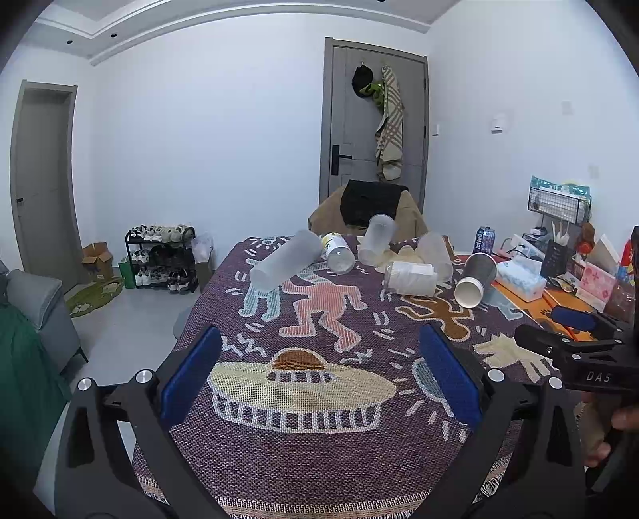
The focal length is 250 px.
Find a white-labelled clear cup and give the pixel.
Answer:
(411, 275)

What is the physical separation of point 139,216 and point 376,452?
2340mm

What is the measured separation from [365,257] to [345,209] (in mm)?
641

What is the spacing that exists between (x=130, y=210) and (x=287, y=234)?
1485 millimetres

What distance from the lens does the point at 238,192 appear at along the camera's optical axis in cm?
179.6

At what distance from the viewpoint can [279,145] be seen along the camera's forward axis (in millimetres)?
1701

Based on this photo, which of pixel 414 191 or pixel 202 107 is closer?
pixel 202 107

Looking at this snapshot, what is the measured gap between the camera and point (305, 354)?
1.042 ft

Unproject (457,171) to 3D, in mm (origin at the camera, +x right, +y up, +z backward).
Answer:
(952, 581, -1428)

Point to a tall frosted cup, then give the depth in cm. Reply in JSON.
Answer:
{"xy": [285, 259], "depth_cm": 51.7}

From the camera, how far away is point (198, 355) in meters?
0.085

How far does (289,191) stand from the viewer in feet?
6.032

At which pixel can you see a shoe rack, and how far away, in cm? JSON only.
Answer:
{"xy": [163, 255], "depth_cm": 171.8}

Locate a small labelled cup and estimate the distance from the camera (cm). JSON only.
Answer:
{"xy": [337, 251], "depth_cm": 55.9}

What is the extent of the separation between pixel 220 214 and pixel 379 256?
5.182ft

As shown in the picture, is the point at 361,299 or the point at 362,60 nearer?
the point at 361,299

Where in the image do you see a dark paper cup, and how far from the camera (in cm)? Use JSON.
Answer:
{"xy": [476, 277], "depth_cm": 41.4}

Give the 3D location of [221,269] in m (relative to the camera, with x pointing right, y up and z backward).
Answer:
(-0.219, -0.031, -0.518)

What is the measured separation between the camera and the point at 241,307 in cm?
41.2

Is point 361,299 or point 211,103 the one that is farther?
point 211,103

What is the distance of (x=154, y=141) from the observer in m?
1.532

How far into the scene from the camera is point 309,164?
5.834 feet
